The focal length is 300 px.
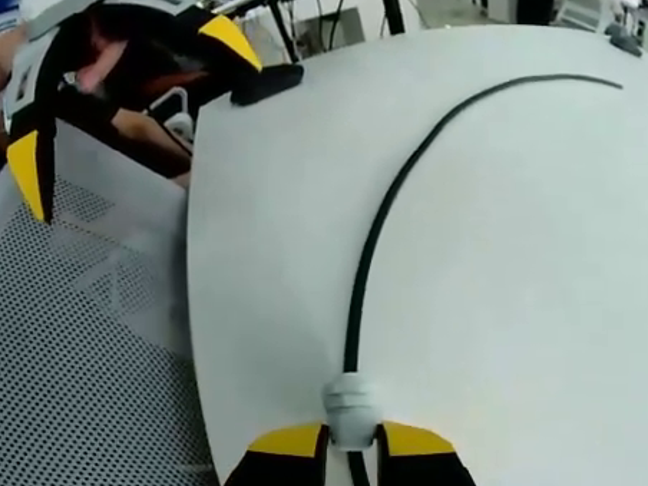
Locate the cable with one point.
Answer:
[363,280]

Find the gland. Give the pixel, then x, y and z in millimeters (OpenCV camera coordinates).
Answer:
(351, 406), at (10, 62, 104)

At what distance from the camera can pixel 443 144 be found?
210 mm

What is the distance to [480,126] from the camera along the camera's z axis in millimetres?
214

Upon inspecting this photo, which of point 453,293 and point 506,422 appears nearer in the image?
point 506,422

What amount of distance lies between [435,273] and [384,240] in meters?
0.035

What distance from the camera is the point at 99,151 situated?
0.674ft

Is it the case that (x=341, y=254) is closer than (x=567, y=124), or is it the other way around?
(x=341, y=254)

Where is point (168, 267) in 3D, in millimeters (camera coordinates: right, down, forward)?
(-123, 16, 217)

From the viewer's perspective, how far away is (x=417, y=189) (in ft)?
0.615

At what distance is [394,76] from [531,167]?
196mm

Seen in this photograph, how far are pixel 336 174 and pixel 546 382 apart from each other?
7.34 inches

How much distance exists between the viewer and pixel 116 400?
130mm

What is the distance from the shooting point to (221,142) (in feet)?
1.008

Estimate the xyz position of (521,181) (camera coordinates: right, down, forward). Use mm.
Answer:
(131, -45, 171)

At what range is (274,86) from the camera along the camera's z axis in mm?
343

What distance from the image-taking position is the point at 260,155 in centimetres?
26.5

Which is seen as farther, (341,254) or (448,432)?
(341,254)

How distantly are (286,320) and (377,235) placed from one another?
69 mm
